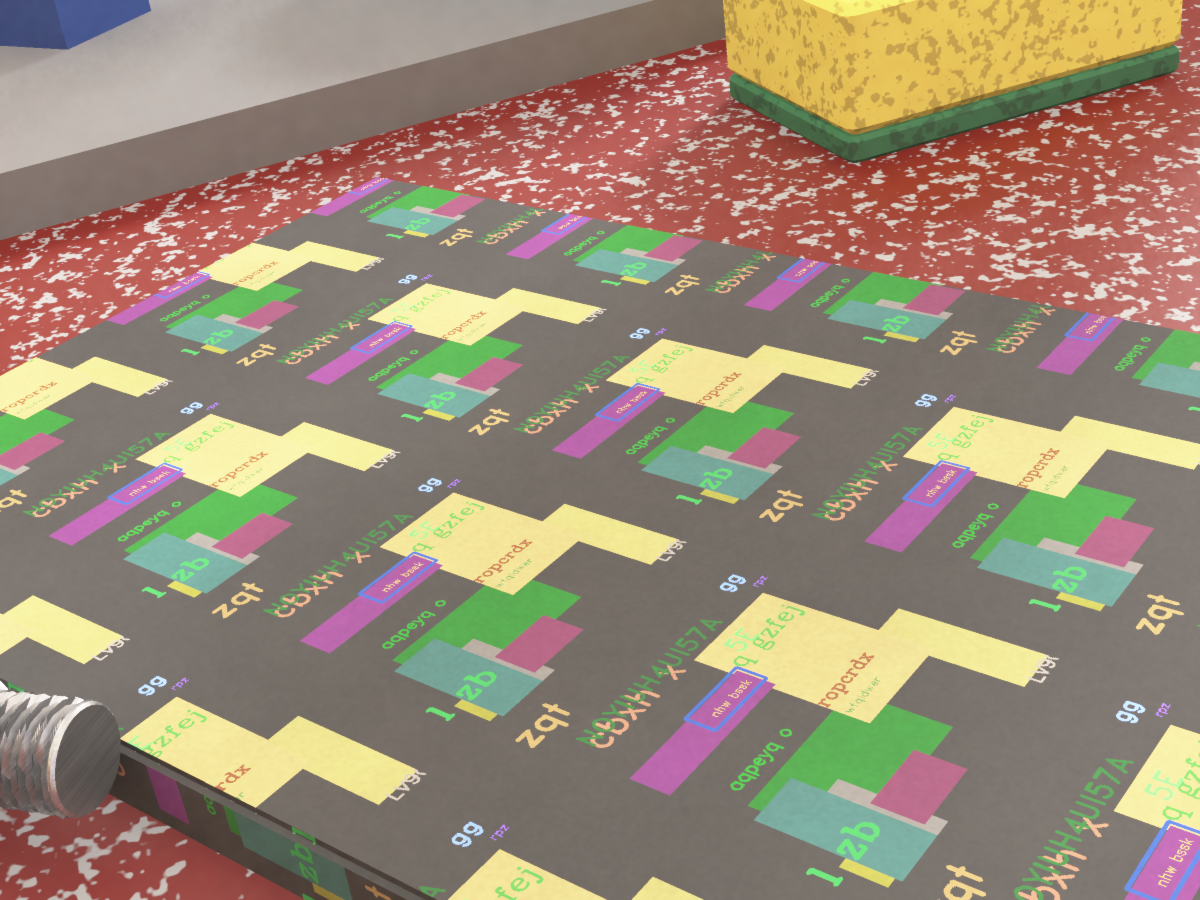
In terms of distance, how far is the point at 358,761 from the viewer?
198 mm

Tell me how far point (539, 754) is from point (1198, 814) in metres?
0.07

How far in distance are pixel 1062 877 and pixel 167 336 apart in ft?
0.64

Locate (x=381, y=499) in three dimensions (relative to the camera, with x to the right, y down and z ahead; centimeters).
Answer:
(-3.2, 0.7, 24.8)

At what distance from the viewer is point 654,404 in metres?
0.26

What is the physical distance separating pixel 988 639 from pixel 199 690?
0.10 m

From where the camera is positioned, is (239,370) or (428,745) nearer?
(428,745)

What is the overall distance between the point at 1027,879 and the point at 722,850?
31 millimetres

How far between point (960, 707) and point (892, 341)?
91 mm

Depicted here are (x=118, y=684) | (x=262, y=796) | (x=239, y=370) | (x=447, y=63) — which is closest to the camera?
(x=262, y=796)

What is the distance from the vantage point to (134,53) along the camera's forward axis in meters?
0.45

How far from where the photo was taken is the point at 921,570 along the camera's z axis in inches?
8.59

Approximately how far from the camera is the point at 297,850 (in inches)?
7.48

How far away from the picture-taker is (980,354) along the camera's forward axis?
0.871 ft

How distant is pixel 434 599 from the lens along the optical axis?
22.5 cm

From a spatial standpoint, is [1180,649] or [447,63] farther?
[447,63]

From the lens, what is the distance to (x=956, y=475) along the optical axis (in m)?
0.24

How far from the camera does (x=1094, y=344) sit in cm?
26.4

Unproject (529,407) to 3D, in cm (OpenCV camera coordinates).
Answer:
(-1.1, -0.7, 26.7)

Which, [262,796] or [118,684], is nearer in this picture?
[262,796]

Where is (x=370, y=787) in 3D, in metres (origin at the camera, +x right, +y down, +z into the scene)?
(-0.026, 0.038, 0.194)

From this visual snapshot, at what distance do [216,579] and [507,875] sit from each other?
75 millimetres

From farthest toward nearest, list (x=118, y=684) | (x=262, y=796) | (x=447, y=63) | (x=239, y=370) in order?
(x=447, y=63)
(x=239, y=370)
(x=118, y=684)
(x=262, y=796)
